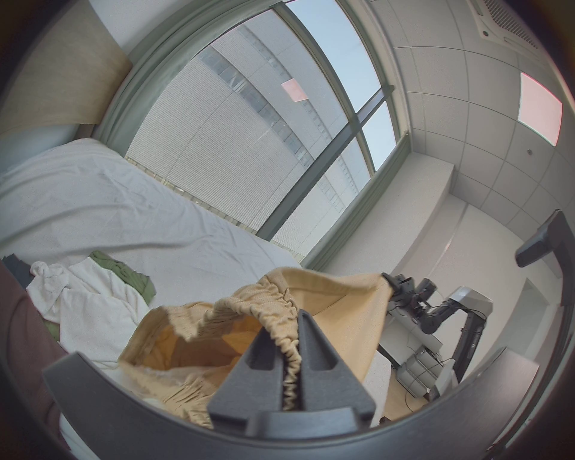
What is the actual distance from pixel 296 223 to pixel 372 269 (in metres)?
1.159

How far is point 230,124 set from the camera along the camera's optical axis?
3.209ft

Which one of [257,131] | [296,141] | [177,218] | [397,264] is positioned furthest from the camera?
[397,264]

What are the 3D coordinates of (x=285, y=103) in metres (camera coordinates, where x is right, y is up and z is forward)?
(-0.014, 1.079, 1.085)

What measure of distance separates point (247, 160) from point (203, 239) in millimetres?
816

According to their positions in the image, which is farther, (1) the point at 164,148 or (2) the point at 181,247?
(1) the point at 164,148

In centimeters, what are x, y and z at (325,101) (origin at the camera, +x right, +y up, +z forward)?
(38.5, 127.7, 124.1)

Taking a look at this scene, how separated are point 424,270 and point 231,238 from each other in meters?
2.803

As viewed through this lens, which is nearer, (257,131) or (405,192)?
(257,131)

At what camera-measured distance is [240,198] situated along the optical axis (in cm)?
133.0

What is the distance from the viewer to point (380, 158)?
6.612ft

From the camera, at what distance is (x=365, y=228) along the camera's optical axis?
208.1 cm

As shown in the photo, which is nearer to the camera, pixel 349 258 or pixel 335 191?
pixel 335 191

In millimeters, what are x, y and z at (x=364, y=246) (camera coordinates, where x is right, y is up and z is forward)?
(1067, -217, 1988)

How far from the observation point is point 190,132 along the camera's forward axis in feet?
2.823

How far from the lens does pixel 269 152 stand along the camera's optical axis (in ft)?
4.125

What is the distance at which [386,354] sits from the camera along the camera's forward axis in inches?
66.82

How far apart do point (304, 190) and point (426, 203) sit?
5.808 feet

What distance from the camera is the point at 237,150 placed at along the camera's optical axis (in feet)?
3.652

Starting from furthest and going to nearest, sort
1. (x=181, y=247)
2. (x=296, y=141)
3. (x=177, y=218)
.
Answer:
(x=296, y=141) → (x=177, y=218) → (x=181, y=247)

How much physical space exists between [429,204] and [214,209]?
2.613m

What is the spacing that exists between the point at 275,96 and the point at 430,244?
9.764 feet

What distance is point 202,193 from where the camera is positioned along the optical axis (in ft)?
3.692
